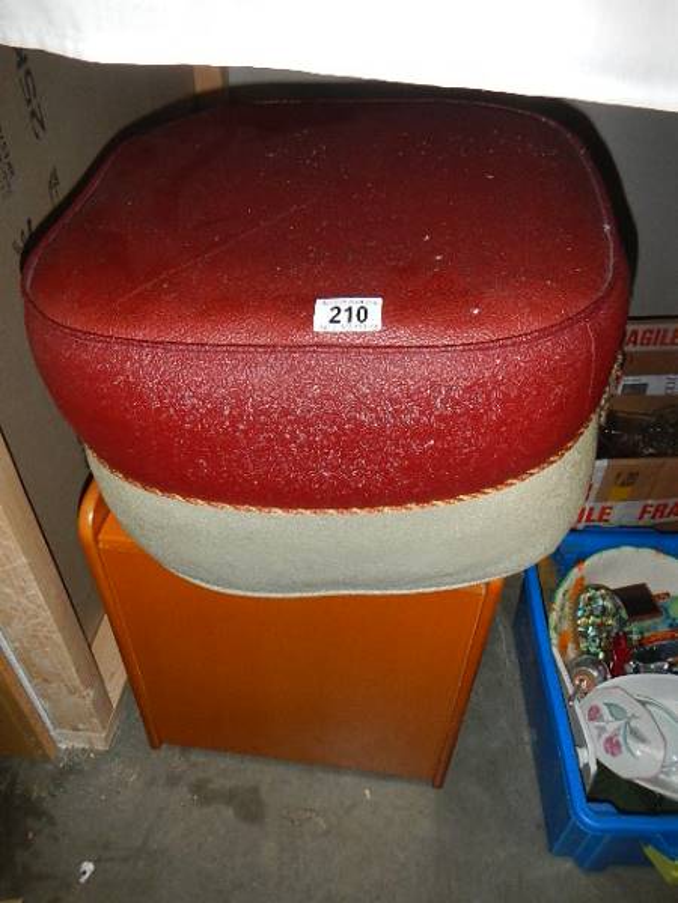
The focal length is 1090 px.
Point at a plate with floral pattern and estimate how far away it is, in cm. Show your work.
Pixel: (624, 733)
Endpoints: (594, 690), (653, 777)
Span in pixels = √((653 − 594)² + (777 − 690)²) = 105 px
True span ≈ 12.6 cm
Distance = focal length × true span / span in pixels = 1090 × 12.6 / 105 = 130.8 cm
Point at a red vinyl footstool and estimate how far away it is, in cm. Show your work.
Pixel: (336, 340)
Endpoints: (33, 349), (621, 331)
Span in pixels = √((621 − 33)² + (349 − 331)²) = 588 px
True span ≈ 45.7 cm
Distance = focal length × true span / span in pixels = 1090 × 45.7 / 588 = 84.7 cm
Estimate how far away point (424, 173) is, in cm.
93.2
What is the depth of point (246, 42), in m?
0.738
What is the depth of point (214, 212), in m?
0.891
